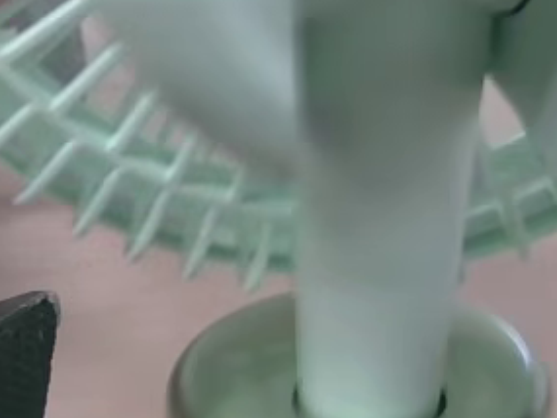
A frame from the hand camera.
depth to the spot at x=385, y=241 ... 8 cm
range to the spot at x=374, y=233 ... 8 cm
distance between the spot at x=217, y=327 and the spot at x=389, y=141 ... 5 cm
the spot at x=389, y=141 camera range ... 7 cm
